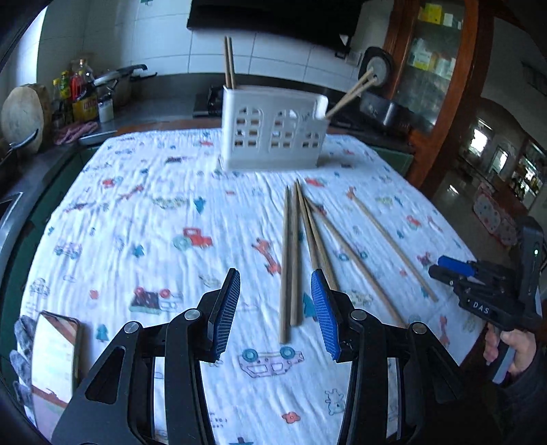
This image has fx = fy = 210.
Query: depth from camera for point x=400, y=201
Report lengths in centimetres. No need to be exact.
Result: The depth is 39 centimetres.
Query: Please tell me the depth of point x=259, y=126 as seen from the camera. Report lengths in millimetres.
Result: Somewhere near 311 millimetres.
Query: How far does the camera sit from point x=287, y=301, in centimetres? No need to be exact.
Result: Roughly 20 centimetres from the viewpoint.
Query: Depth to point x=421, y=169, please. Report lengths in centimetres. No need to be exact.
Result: Estimated at 95 centimetres.
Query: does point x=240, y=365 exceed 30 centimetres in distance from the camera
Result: Nope.
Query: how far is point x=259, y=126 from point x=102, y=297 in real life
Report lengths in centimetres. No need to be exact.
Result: It comes to 32 centimetres.
